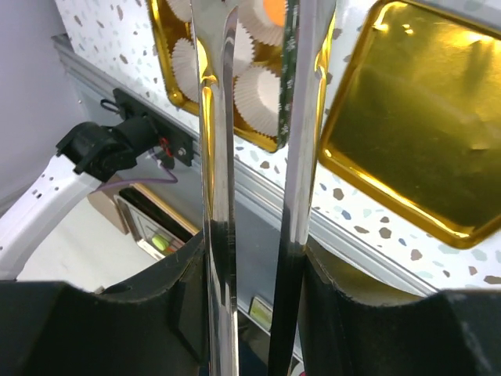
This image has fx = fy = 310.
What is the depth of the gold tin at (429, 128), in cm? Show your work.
True size: about 17.5 cm
Edges: (397, 212), (471, 24)
Size in pixels = sqrt((471 - 397)^2 + (212 - 24)^2) = 202 px
Distance = focal length * true size / size in pixels = 310 * 17.5 / 202 = 26.9 cm
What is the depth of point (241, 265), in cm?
68.5
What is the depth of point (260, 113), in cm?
32.9
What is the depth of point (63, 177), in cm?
44.4
